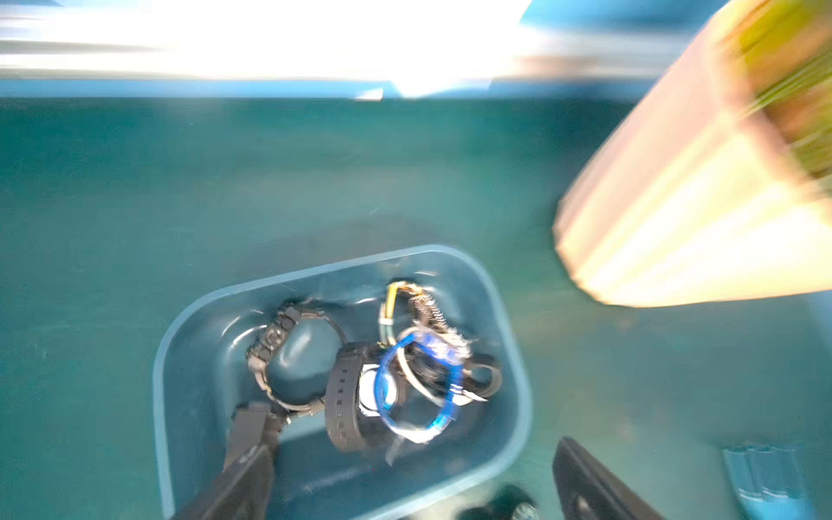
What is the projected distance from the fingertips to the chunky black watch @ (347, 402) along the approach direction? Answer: Roughly 8.3 cm ahead of the tips.
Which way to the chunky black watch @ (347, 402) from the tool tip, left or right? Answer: I'm going with left.
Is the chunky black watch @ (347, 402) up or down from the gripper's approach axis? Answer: You'd move down.
